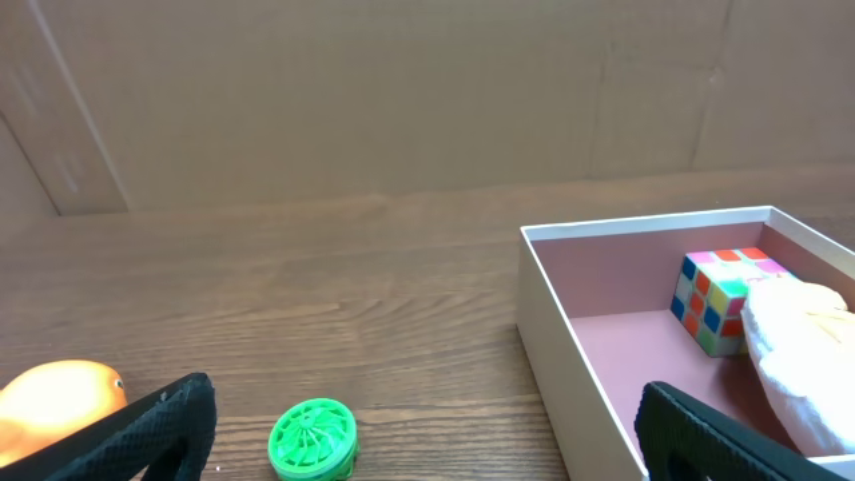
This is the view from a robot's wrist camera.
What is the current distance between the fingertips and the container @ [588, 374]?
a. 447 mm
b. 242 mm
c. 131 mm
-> c. 131 mm
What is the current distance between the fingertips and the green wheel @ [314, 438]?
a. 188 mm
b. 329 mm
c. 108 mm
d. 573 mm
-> a. 188 mm
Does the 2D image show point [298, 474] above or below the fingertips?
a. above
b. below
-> b. below
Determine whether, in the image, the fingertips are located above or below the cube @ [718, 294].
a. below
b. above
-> a. below
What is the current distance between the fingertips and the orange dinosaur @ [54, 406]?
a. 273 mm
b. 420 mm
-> a. 273 mm
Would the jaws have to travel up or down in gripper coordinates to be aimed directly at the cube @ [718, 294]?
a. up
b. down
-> b. down
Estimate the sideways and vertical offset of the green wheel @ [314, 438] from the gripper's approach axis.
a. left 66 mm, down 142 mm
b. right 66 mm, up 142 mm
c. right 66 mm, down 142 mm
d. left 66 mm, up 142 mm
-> a. left 66 mm, down 142 mm
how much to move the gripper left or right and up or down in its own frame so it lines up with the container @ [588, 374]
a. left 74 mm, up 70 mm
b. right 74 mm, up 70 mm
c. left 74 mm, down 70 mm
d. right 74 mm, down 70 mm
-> d. right 74 mm, down 70 mm
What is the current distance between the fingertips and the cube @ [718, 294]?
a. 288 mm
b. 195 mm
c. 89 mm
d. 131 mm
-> a. 288 mm
